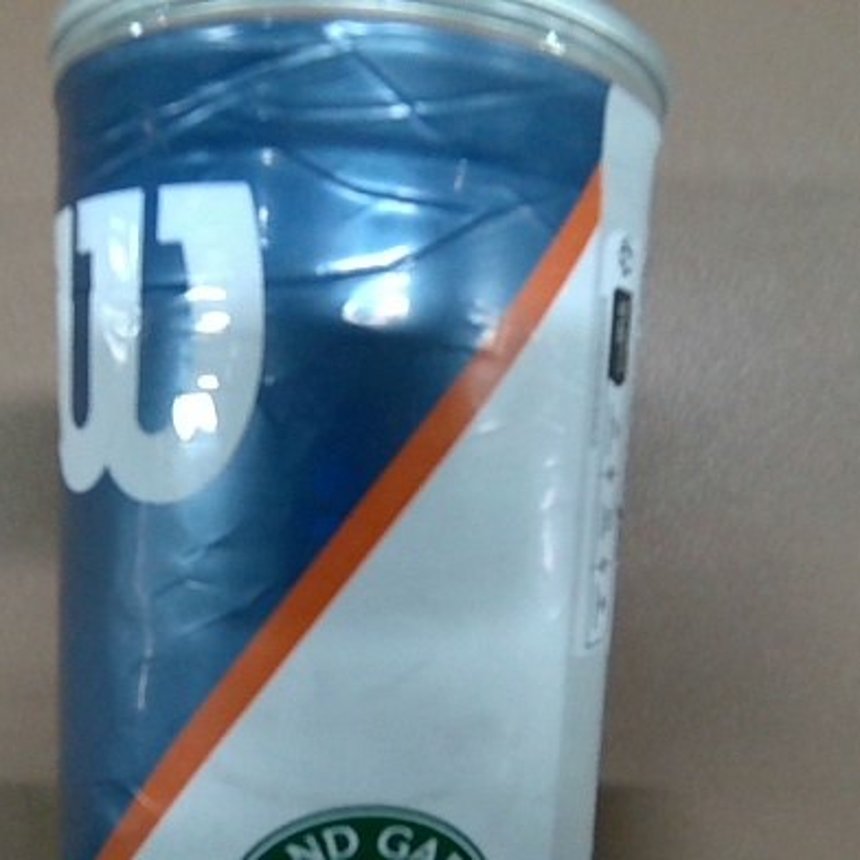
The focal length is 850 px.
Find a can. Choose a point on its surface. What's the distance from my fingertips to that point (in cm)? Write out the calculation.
Where the fingertips would meet: pixel (333, 839), depth ≈ 16.4 cm
Can: pixel (352, 224), depth ≈ 7.5 cm
Forward = object depth - fingertip depth = 7.5 - 16.4 = -8.9 cm
Right of the fingertips ≈ 0.8 cm
Down from the fingertips ≈ -8.7 cm
Distance = √(forward² + right² + down²) = √((-8.9)² + 0.8² + (-8.7)²) = 12.5 cm
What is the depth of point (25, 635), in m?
0.16
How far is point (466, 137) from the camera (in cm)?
7.6
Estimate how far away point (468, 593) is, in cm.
8.1
